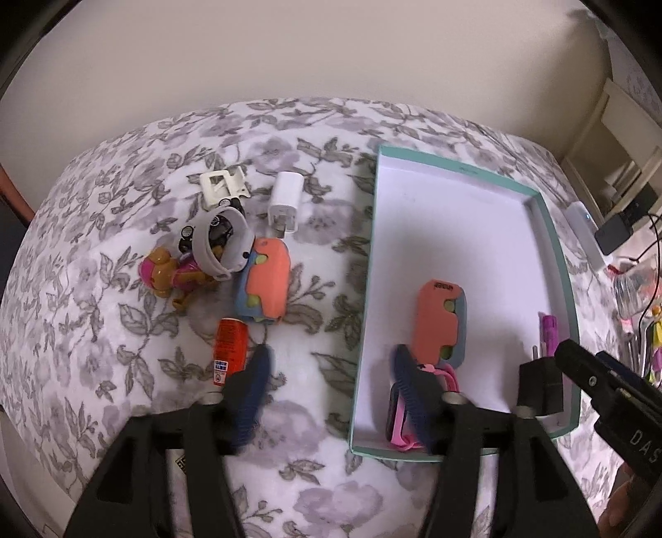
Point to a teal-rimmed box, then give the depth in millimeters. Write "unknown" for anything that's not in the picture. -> (x=455, y=215), 246 mm
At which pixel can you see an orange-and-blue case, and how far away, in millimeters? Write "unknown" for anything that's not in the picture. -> (x=439, y=323), 178 mm
